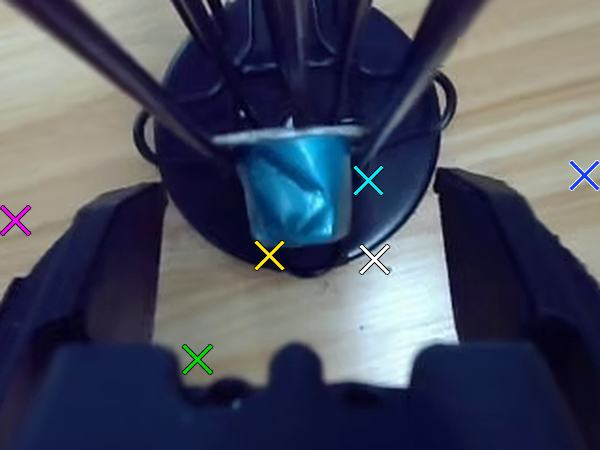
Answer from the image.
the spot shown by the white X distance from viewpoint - 22.1 cm.
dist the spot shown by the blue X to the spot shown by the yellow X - 12.8 cm.
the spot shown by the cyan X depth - 21.4 cm.
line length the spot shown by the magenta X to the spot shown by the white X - 14.5 cm.
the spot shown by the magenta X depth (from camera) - 22.3 cm.
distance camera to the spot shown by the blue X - 22.1 cm.
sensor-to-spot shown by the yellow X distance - 21.3 cm.
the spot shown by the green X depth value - 22.0 cm.
